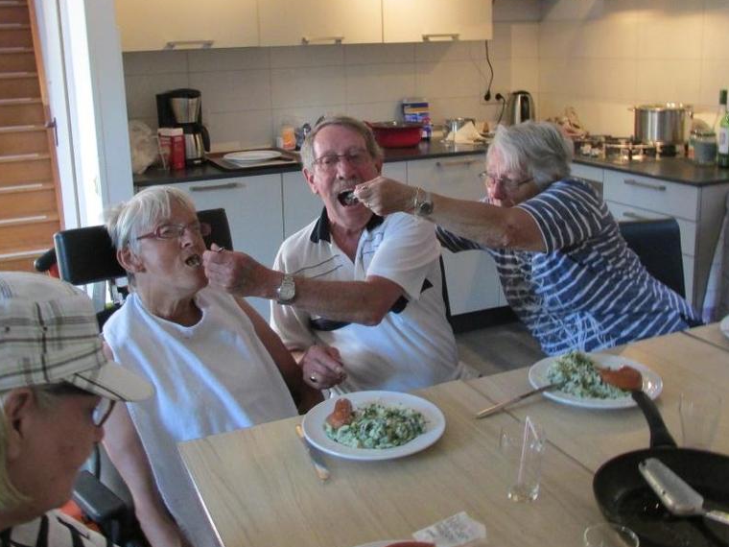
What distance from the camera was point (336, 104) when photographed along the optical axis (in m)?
4.72

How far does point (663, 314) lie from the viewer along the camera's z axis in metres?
2.37

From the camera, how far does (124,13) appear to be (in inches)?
148

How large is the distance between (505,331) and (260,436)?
3.08 m

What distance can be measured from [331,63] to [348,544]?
144 inches

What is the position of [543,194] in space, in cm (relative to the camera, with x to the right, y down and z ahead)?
(46, -20, 226)

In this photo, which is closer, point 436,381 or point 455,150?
point 436,381

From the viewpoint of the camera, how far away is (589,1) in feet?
15.4

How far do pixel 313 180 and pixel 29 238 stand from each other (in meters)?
4.06

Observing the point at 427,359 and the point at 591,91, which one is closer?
the point at 427,359

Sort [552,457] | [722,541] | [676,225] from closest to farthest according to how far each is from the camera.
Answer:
[722,541] < [552,457] < [676,225]

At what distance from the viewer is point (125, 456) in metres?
1.79

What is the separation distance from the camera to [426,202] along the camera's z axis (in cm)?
209

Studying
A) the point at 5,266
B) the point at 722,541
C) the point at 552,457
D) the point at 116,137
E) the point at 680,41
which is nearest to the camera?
the point at 722,541

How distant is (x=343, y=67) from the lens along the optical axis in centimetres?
468

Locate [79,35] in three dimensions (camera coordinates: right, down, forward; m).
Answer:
(-1.16, -0.97, 3.60)

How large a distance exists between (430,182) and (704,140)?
49.5 inches

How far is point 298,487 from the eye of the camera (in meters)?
1.48

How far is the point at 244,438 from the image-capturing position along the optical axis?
167cm

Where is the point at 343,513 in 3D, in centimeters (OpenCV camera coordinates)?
(-3, 38, 140)

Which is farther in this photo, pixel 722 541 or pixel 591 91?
pixel 591 91

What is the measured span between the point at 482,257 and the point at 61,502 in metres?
3.55

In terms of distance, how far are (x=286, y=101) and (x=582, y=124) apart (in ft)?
5.39
